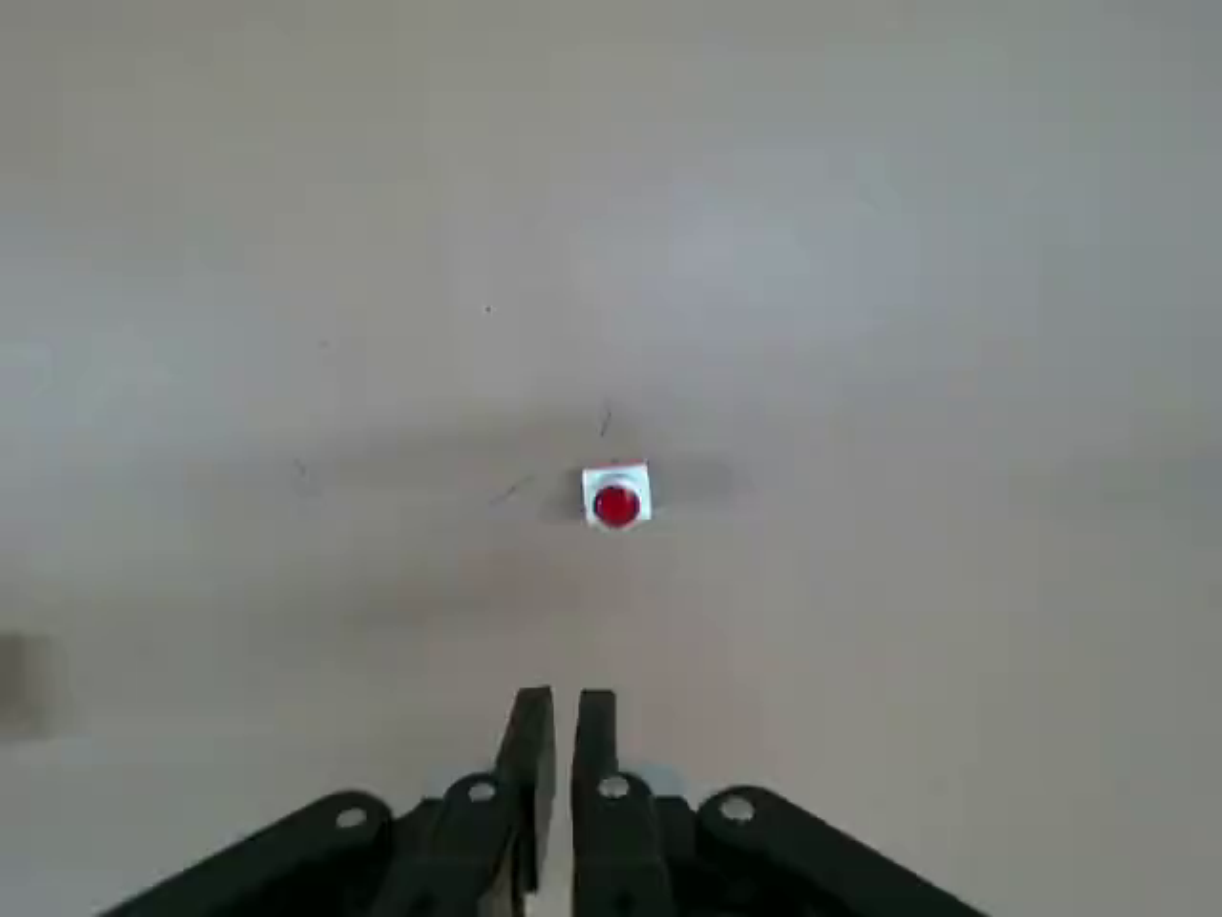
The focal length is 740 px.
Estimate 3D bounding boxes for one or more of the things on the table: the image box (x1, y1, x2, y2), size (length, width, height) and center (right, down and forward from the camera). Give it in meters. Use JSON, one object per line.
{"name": "white red push button", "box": [582, 462, 651, 531], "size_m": [0.035, 0.029, 0.079], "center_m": [0.003, 0.018, 0.423]}

